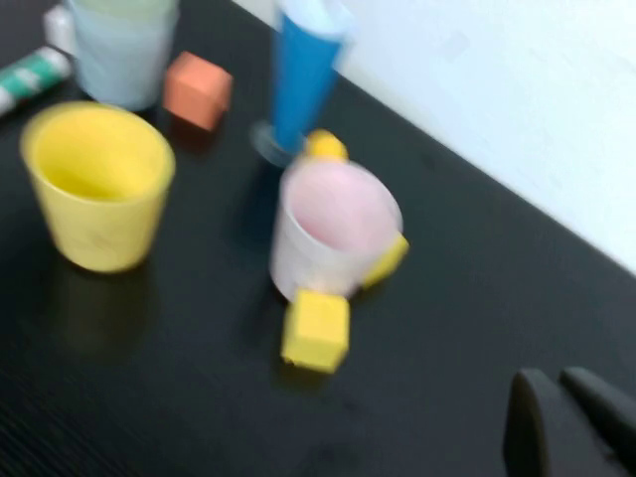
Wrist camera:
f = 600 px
**If someone meant to list the pale pink cup at [339, 221] and the light blue cup at [124, 45] from left to right but mistakenly went right to left, which would they name first, the pale pink cup at [339, 221] or the light blue cup at [124, 45]? Return JSON.**
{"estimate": "the pale pink cup"}

**If the image is given a quarter turn counterclockwise, would the light blue cup at [124, 45] end up above or below the pale pink cup at [339, 221]? Return JSON.**
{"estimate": "below"}

**If you spun the picture half a turn, which of the yellow cup at [100, 164] or the light blue cup at [124, 45] would sit lower in the frame? Return JSON.**
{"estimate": "the light blue cup"}

